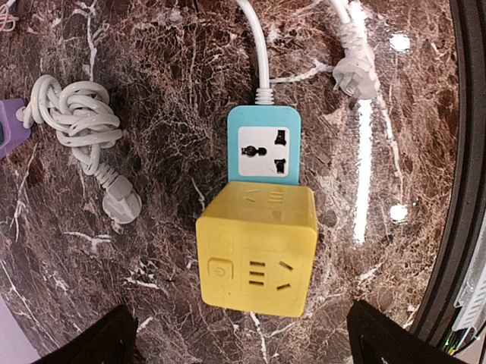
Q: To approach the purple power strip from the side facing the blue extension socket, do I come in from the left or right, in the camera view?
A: right
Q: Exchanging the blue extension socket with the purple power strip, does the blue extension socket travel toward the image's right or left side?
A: left
